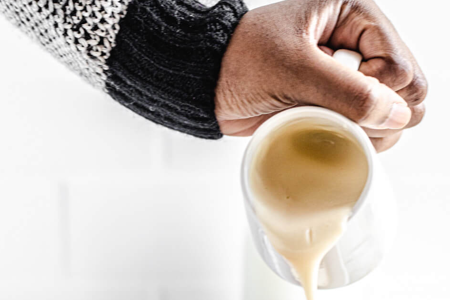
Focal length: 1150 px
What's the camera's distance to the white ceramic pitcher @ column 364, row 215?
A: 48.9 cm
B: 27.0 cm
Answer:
A: 48.9 cm
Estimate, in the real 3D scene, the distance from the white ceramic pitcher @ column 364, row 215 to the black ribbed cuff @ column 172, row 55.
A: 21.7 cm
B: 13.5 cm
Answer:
B: 13.5 cm
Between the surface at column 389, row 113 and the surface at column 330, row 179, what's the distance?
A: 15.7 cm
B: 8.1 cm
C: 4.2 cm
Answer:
C: 4.2 cm
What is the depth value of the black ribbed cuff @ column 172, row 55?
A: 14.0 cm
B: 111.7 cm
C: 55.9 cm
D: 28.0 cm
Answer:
C: 55.9 cm
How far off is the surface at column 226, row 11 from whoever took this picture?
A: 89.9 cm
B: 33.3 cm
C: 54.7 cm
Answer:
C: 54.7 cm
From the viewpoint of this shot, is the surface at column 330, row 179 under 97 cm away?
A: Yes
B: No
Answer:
A: Yes
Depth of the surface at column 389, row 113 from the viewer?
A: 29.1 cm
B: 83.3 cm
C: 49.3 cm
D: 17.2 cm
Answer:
C: 49.3 cm
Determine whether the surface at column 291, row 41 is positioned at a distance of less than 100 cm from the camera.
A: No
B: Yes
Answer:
B: Yes
